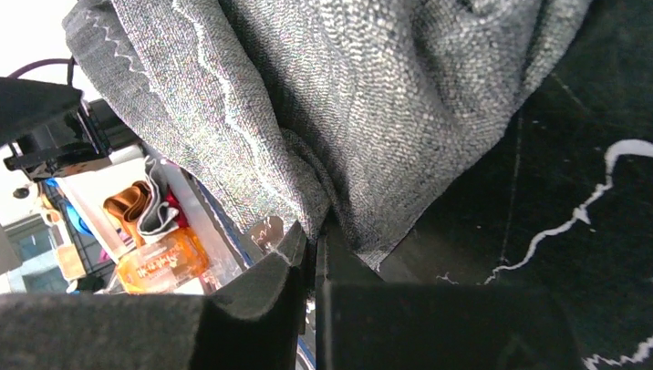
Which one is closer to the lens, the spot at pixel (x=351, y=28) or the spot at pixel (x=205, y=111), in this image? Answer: spot at pixel (x=351, y=28)
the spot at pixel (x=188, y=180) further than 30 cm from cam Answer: Yes.
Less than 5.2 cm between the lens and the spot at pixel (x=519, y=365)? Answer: Yes.
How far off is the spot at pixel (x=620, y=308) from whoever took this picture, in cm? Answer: 7.7
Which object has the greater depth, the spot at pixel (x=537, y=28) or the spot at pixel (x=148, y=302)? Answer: spot at pixel (x=537, y=28)
